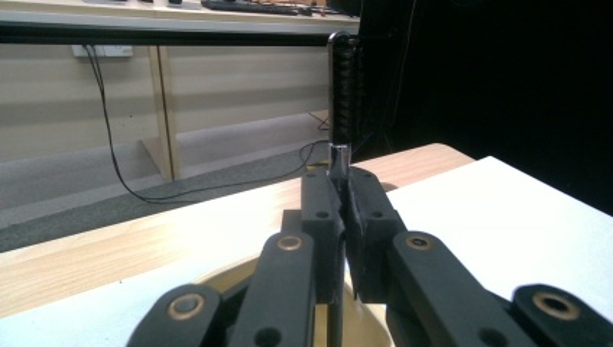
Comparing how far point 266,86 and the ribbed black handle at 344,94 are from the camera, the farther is point 266,86.
